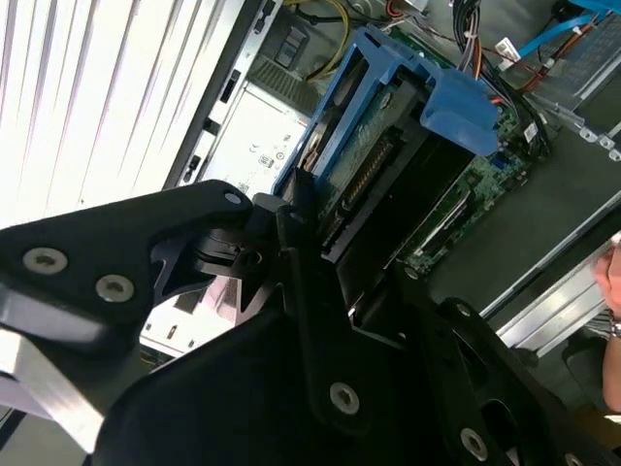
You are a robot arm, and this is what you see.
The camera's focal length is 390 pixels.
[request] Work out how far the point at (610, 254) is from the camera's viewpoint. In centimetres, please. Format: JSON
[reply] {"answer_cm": 52.8}
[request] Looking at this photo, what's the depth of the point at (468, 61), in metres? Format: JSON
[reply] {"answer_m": 0.363}
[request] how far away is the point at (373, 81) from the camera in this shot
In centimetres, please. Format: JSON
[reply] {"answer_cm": 12.9}
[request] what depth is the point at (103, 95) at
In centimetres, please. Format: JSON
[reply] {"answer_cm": 46.7}
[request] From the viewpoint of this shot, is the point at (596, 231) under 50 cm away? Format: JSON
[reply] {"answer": true}
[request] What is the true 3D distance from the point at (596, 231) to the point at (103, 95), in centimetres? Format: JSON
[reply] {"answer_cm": 54.7}
